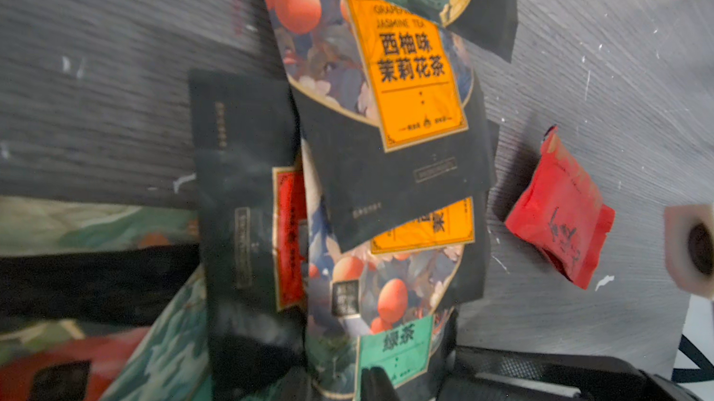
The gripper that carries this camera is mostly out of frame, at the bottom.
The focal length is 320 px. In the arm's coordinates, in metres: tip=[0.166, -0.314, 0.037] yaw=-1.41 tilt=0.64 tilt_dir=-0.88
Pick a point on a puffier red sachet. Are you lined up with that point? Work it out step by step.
Puffier red sachet: at (563, 214)
Where the gripper would land, going straight down: (326, 388)
Gap right in the image ~ 0.157 m
Gap up in the image ~ 0.034 m
Image right, in the arm's axes = (cos(yaw), sin(yaw)) = (cos(-1.41), sin(-1.41)) = (0.160, -0.987)
Image up, in the arm's axes = (-sin(yaw), cos(yaw)) = (0.987, 0.160)
Move = gap right * image right + gap up * image up = 0.157 * (0.160, -0.987) + 0.034 * (0.987, 0.160) = (0.059, -0.150) m
Goal = tip + move = (0.166, -0.314) + (0.059, -0.150) = (0.225, -0.464) m
Length of the move = sqrt(0.059**2 + (-0.150)**2) = 0.161 m
Lined up (within 0.02 m)? 0.161 >= 0.02, so no
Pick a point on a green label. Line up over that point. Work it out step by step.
Green label: at (397, 342)
Where the gripper would land, going straight down: (326, 388)
Gap right in the image ~ 0.026 m
Gap up in the image ~ 0.007 m
Image right, in the arm's axes = (cos(yaw), sin(yaw)) = (cos(-1.41), sin(-1.41)) = (0.160, -0.987)
Image up, in the arm's axes = (-sin(yaw), cos(yaw)) = (0.987, 0.160)
Move = gap right * image right + gap up * image up = 0.026 * (0.160, -0.987) + 0.007 * (0.987, 0.160) = (0.011, -0.025) m
Goal = tip + move = (0.166, -0.314) + (0.011, -0.025) = (0.177, -0.339) m
Length of the move = sqrt(0.011**2 + (-0.025)**2) = 0.027 m
Lined up to begin with (within 0.02 m)? 0.027 >= 0.02, so no
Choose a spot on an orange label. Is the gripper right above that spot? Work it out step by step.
Orange label: at (409, 67)
Where the gripper would land, going straight down: (326, 388)
Gap right in the image ~ 0.030 m
Gap up in the image ~ 0.089 m
Image right, in the arm's axes = (cos(yaw), sin(yaw)) = (cos(-1.41), sin(-1.41)) = (0.160, -0.987)
Image up, in the arm's axes = (-sin(yaw), cos(yaw)) = (0.987, 0.160)
Move = gap right * image right + gap up * image up = 0.030 * (0.160, -0.987) + 0.089 * (0.987, 0.160) = (0.093, -0.015) m
Goal = tip + move = (0.166, -0.314) + (0.093, -0.015) = (0.259, -0.329) m
Length of the move = sqrt(0.093**2 + (-0.015)**2) = 0.094 m
Lined up (within 0.02 m)? 0.094 >= 0.02, so no
